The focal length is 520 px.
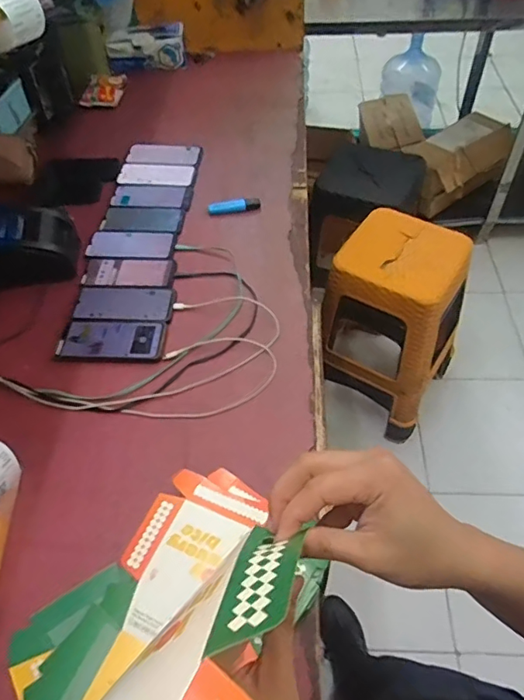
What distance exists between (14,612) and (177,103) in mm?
1268

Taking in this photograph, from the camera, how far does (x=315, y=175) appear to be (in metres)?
1.885

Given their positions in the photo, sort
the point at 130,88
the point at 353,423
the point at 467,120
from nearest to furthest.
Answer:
the point at 130,88 < the point at 353,423 < the point at 467,120

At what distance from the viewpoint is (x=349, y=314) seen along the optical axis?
54.07 inches

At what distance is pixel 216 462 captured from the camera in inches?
27.72

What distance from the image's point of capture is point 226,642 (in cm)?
20.8

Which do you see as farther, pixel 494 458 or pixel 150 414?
pixel 494 458

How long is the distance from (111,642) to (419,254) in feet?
3.614

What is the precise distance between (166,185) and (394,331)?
662 mm

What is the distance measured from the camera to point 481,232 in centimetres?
214.8

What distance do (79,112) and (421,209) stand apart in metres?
1.250

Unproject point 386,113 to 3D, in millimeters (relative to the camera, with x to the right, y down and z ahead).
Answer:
(516, -980, 2149)

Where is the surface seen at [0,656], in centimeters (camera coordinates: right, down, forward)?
(-29.4, 34.5, 58.2)

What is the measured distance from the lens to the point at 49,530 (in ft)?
2.177

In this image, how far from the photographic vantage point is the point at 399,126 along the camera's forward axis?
2.074m

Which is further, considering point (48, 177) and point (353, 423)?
point (353, 423)

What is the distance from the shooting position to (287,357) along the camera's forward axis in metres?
0.808

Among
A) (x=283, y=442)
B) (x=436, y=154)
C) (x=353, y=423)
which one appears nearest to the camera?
(x=283, y=442)

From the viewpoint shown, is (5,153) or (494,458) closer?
(5,153)

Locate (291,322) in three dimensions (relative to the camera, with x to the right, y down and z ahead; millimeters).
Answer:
(50, -46, 860)

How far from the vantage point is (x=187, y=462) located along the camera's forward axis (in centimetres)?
71.3

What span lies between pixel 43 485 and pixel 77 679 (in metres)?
0.242

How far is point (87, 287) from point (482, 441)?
1.316 metres
